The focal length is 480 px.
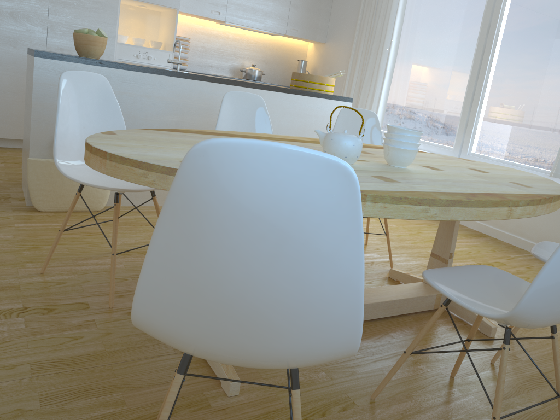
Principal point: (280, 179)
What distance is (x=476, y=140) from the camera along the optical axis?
433 centimetres

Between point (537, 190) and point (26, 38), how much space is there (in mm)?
4278

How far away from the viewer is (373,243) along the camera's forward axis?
3369mm

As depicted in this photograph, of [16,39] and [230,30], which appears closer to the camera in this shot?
[16,39]

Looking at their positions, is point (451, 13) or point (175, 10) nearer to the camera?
point (451, 13)

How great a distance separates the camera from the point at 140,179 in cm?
131

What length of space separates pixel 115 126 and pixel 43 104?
89cm

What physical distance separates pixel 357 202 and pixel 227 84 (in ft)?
9.38

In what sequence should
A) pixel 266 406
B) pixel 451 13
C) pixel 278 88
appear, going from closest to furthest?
pixel 266 406
pixel 278 88
pixel 451 13

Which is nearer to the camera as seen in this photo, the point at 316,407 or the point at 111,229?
the point at 316,407

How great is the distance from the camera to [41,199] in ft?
9.55

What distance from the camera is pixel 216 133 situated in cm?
213

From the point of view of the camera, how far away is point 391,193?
4.54 feet

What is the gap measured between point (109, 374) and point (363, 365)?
91 cm

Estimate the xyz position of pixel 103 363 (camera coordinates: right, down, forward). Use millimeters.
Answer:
(-582, 607, 1596)

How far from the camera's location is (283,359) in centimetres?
89

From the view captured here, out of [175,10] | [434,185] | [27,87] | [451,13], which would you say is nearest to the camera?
[434,185]

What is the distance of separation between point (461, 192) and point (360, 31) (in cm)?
427

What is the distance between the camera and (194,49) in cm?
572

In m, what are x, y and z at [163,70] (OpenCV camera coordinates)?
(-0.78, -0.72, 3.22)

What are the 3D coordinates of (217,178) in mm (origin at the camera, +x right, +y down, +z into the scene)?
(-94, -2, 729)

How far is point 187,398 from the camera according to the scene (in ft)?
4.89

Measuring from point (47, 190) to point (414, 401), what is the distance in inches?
92.4
